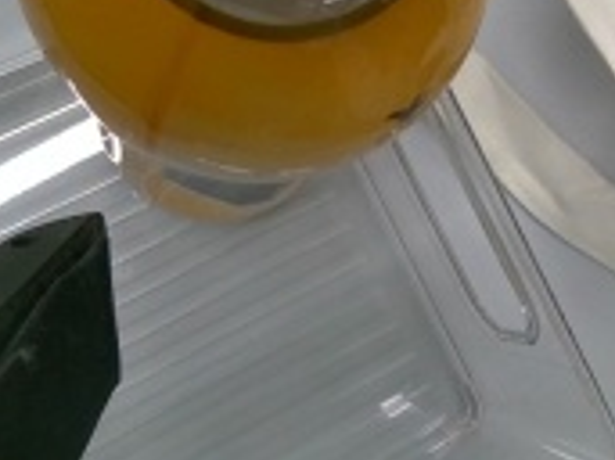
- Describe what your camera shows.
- A clear container of orange liquid is over a transparent ridged plastic tray on a pale surface, with a dark gripper finger at the left edge.
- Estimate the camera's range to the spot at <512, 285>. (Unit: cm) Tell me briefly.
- 24.1 cm, roughly.
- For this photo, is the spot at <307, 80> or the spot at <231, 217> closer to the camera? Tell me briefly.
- That's the spot at <307, 80>.
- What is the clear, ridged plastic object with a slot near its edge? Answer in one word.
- Tray
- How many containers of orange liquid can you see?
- Just one
